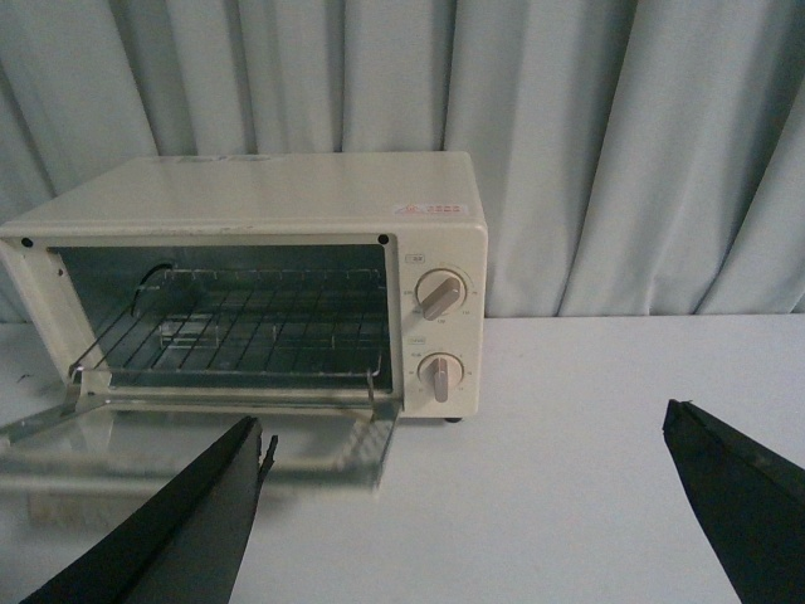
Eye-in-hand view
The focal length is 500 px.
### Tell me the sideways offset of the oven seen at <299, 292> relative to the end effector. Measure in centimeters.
Left 11.9 centimeters.

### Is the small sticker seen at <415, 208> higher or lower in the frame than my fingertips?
Higher.

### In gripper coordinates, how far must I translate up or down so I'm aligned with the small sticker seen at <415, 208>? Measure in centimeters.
Down 4.6 centimeters.

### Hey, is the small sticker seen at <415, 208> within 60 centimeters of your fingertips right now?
Yes.

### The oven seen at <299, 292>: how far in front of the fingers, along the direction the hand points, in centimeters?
39.2 centimeters.

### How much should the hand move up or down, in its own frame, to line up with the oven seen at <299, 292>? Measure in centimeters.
Down 18.2 centimeters.

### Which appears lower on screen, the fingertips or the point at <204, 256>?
The fingertips.

